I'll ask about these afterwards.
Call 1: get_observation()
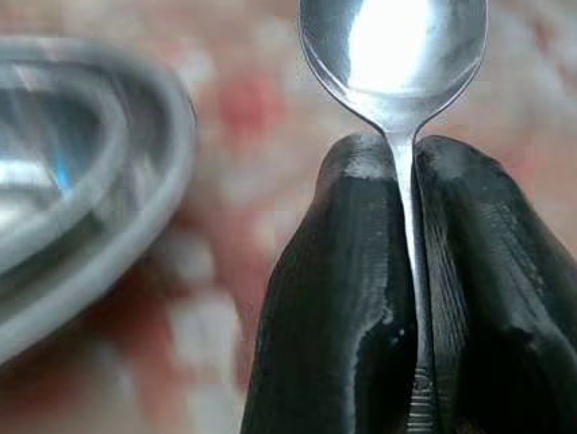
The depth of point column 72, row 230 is 136 mm.
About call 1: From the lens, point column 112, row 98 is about 176 mm away.
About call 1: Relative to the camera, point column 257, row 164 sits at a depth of 218 mm.
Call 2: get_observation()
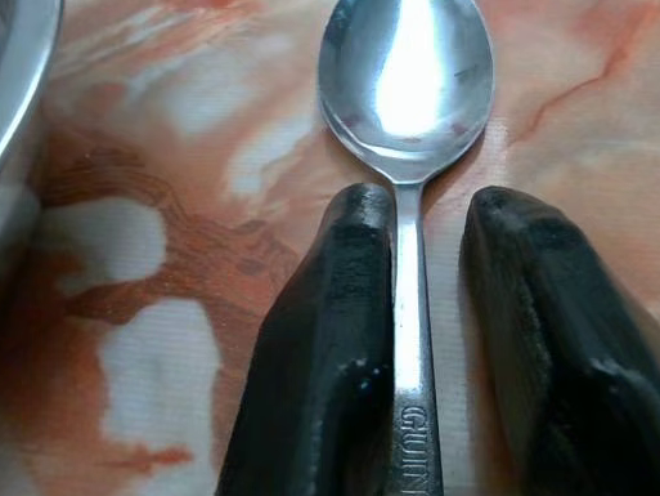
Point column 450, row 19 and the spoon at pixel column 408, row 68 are 19 mm apart.
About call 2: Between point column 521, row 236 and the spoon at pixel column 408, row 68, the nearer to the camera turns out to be point column 521, row 236.
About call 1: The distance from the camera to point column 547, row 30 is 306 mm.
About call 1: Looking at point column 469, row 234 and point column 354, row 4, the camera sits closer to point column 469, row 234.
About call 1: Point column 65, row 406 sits 144 mm from the camera.
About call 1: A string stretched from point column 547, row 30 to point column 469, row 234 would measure 295 mm.
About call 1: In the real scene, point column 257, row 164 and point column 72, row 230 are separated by 94 mm, point to point.
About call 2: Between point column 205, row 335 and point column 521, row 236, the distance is 58 mm.
